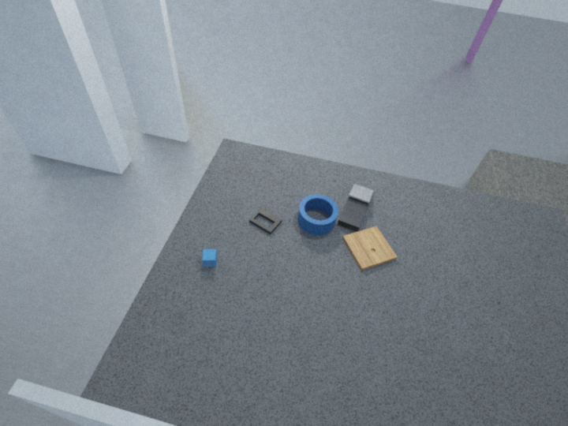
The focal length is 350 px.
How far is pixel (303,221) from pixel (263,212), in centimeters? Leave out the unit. 11.6
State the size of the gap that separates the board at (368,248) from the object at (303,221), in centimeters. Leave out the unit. 3.5
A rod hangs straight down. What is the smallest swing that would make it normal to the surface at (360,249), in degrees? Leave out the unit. 0
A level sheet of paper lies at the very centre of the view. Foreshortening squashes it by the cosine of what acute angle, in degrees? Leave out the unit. 39
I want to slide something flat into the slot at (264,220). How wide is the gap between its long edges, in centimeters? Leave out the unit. 2.6
